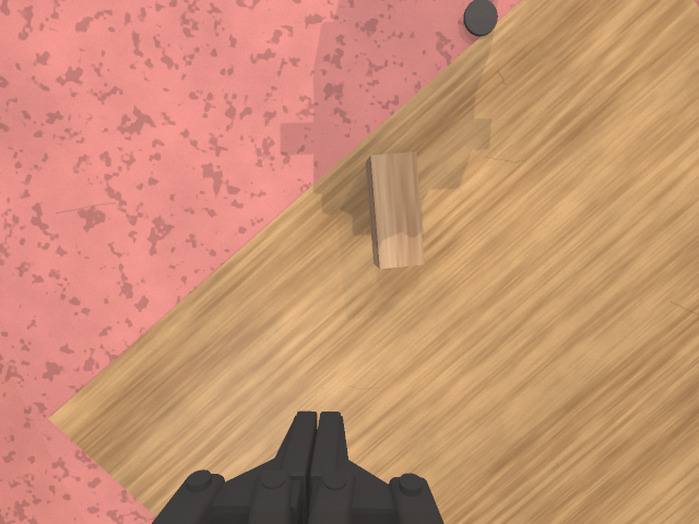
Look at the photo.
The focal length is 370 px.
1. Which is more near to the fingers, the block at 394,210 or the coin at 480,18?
Nearer: the block
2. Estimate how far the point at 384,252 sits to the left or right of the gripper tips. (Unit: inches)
Something like 1.0 inches right.
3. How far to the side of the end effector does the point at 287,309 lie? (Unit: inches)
Estimate: 1.1 inches left.
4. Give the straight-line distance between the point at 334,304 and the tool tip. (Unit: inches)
4.5 inches from the fingertips.
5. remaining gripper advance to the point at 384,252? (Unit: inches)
3.6 inches.
